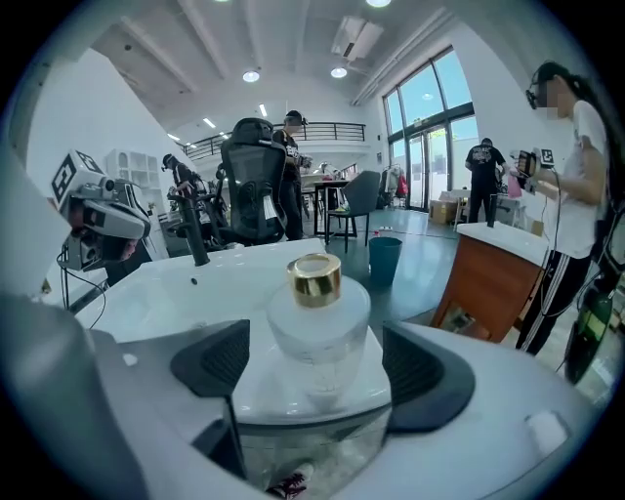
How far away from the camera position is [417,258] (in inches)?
52.08

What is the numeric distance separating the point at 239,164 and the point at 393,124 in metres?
5.997

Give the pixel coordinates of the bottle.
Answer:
(318, 338)

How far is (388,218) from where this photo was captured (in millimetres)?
3127

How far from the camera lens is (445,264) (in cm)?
116.1

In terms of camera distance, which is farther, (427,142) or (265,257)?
(427,142)

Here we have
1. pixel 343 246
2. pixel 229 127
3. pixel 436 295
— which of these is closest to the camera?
pixel 436 295

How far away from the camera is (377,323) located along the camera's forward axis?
0.696 meters

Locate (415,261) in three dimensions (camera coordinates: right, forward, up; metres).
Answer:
(1.007, 1.267, -0.098)

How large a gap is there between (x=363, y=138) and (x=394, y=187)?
108.65 inches

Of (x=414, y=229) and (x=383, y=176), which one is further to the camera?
(x=383, y=176)

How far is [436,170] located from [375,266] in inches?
167.92

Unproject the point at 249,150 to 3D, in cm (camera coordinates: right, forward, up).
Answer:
(-38.3, 75.2, 61.1)

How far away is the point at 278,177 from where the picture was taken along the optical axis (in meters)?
1.041

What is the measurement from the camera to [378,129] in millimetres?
4227

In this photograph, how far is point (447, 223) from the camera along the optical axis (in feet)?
8.003

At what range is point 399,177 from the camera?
13.083 ft

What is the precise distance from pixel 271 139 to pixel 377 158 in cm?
560.9

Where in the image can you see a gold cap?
[314,278]
